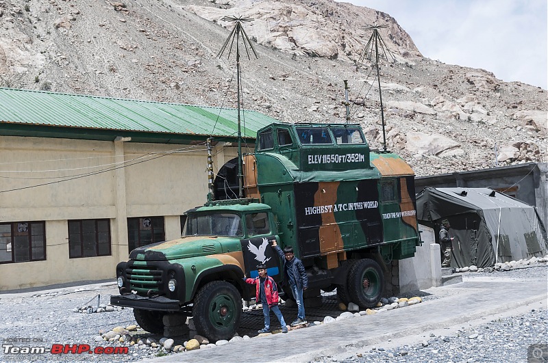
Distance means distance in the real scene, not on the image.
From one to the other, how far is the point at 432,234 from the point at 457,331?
6.67 metres

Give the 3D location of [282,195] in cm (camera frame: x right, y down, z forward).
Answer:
(18, 29, 1235)

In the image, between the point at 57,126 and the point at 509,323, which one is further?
the point at 57,126

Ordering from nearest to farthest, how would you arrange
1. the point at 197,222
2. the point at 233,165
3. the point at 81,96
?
the point at 197,222 < the point at 233,165 < the point at 81,96

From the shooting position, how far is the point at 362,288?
524 inches

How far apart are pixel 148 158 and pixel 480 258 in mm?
13270

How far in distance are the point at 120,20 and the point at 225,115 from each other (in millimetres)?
48720

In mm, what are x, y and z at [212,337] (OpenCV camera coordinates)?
(-1102, 2776, 10250)

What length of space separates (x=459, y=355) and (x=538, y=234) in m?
17.4

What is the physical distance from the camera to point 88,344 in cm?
1055

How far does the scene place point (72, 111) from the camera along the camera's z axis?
72.8ft

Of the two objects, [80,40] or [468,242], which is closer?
[468,242]

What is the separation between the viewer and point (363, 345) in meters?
9.52

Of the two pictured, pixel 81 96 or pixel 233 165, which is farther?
pixel 81 96

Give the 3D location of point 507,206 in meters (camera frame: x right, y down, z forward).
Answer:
(9.12, 0.96, 22.55)

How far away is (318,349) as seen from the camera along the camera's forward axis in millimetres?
9031

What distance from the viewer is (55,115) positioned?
21141mm

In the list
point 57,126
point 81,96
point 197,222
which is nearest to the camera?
point 197,222

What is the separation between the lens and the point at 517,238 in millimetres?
22188

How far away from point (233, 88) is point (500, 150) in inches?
1073

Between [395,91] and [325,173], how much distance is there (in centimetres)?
6173

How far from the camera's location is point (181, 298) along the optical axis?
10.0 m

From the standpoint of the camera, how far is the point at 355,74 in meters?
77.2
